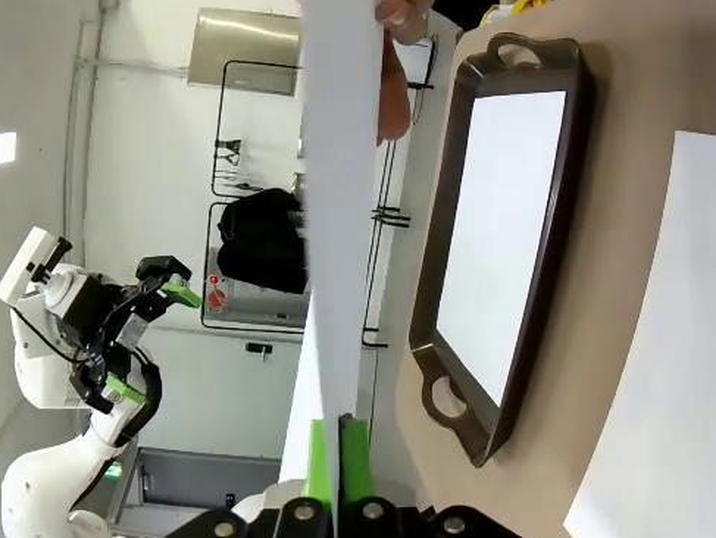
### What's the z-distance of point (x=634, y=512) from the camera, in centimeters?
28.2

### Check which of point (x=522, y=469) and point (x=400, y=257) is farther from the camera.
point (x=400, y=257)

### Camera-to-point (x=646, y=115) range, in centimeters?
31.5

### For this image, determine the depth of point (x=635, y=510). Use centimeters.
28.1

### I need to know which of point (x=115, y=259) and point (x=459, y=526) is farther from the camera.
point (x=115, y=259)

